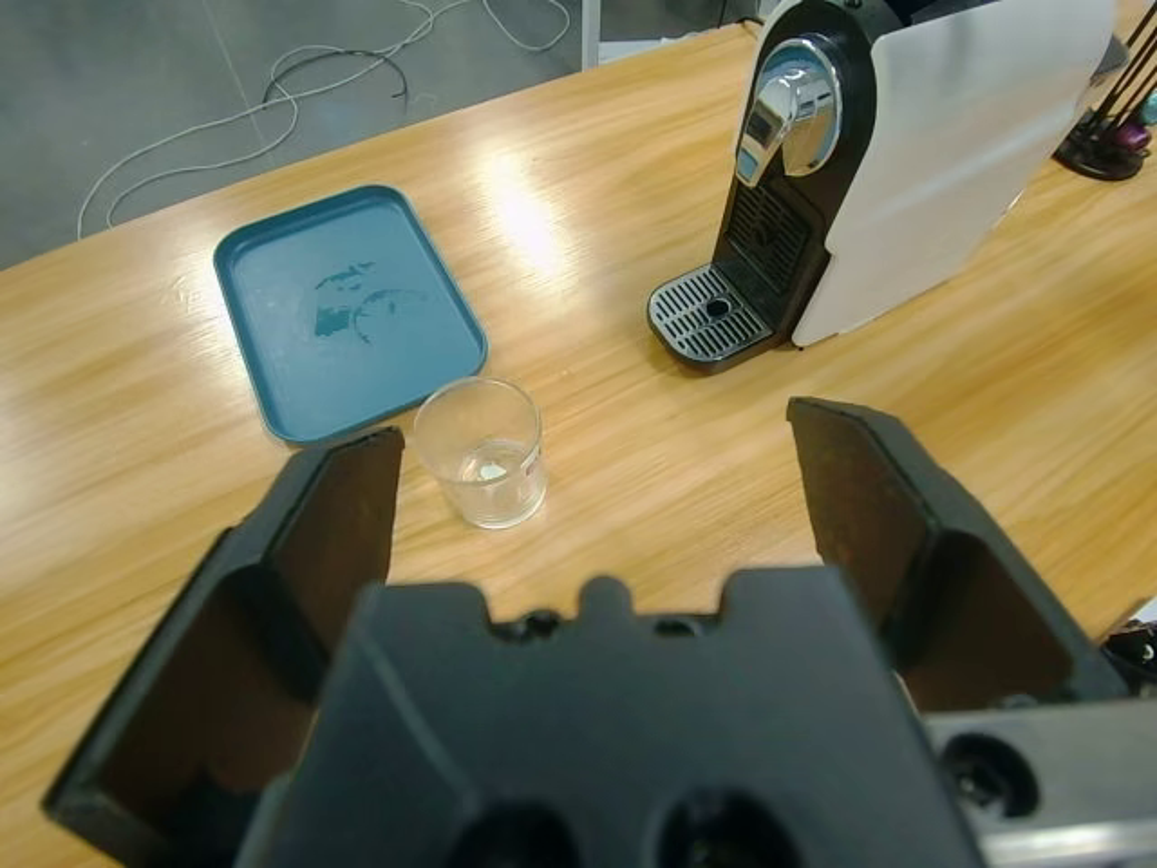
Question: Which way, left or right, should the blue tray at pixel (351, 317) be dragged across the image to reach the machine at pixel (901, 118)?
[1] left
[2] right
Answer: [2]

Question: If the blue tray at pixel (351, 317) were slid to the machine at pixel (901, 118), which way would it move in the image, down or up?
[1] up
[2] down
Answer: [1]

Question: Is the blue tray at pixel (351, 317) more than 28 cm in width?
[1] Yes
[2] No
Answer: [2]

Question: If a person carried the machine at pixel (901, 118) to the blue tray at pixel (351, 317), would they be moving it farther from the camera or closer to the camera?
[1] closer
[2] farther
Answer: [2]

